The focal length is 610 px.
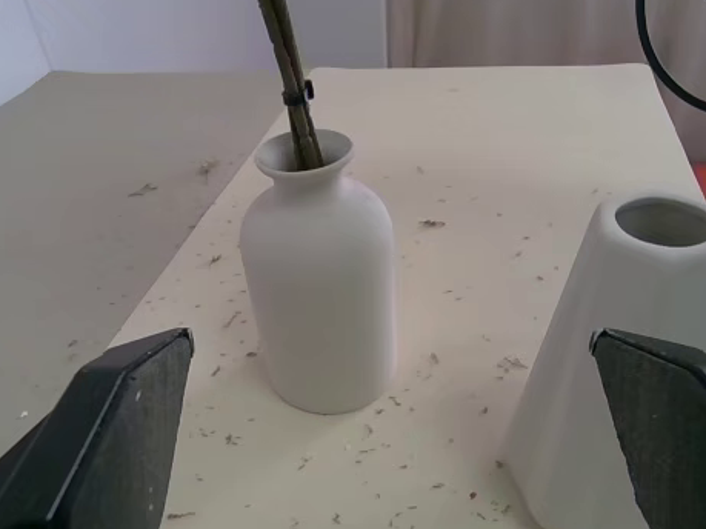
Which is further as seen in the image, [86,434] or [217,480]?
[217,480]

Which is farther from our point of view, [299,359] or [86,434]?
[299,359]

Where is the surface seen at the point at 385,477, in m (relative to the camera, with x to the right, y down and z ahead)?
(0.016, 0.104, 0.288)

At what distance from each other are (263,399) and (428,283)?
0.454ft

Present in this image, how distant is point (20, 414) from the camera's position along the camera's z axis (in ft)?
1.10

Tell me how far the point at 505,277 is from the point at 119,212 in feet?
1.07

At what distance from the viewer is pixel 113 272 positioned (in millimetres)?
446

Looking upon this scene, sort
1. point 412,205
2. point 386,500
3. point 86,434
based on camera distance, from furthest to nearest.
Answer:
point 412,205
point 386,500
point 86,434

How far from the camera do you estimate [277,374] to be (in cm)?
32.0

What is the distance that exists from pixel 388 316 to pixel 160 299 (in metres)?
0.18

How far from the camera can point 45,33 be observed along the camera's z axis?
2.784 ft

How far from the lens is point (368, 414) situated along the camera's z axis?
0.32 m

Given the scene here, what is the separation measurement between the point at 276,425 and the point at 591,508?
0.521 ft

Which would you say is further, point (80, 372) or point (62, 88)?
point (62, 88)

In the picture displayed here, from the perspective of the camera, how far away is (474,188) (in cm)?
50.3

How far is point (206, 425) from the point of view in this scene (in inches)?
12.63

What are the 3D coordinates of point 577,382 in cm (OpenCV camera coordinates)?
(8.1, 4.3, 21.8)

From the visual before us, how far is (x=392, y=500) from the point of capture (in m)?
0.28

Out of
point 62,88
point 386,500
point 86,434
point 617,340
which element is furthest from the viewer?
point 62,88

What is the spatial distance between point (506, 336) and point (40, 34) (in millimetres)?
796

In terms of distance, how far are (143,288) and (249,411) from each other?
15.2 centimetres

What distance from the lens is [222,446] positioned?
1.013 ft

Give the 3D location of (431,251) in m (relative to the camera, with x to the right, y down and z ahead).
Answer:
(0.055, -0.008, 0.435)
